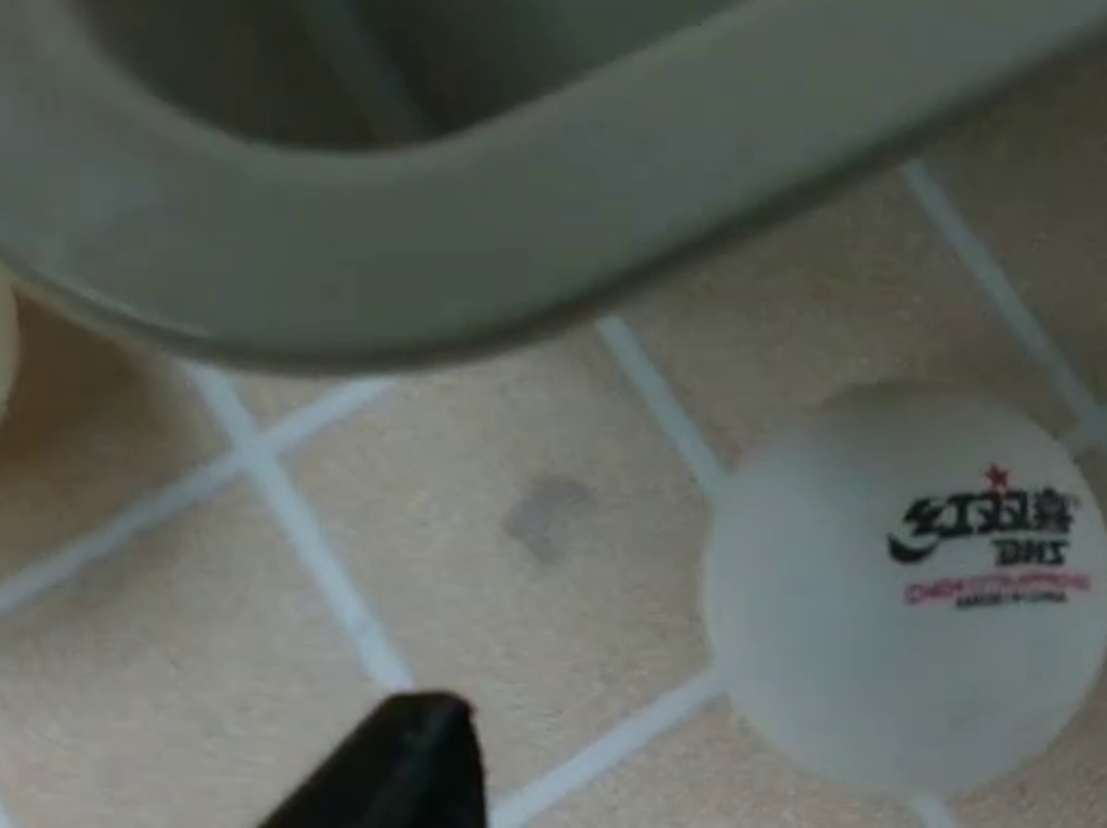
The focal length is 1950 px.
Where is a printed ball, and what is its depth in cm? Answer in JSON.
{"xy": [909, 561], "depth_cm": 17.4}
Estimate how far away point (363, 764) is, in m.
0.10
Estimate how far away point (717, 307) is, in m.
0.22
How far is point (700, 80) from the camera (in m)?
0.13
